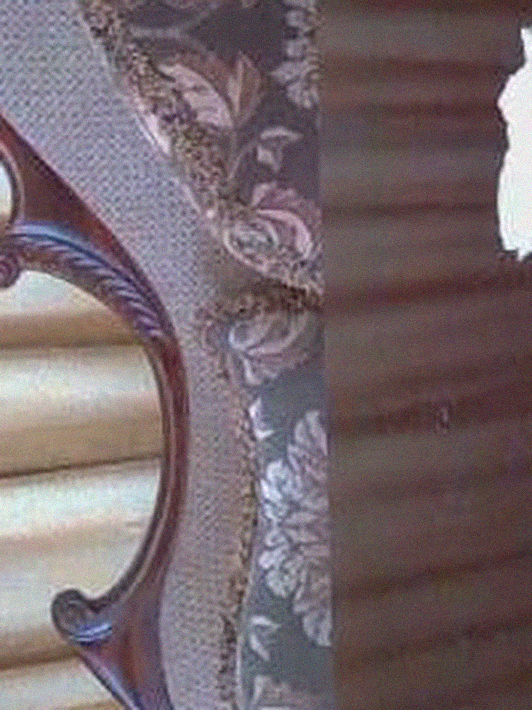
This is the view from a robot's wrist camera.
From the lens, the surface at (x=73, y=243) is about 1.63 m away.
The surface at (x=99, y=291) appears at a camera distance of 1.65 m.
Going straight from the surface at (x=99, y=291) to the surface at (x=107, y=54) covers 0.42 m.
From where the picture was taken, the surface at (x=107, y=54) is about 1.34 m away.
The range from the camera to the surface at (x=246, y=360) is 1.50 m.
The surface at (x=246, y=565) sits 1.56 m from the camera.
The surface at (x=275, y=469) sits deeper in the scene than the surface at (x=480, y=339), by 1.17 m.
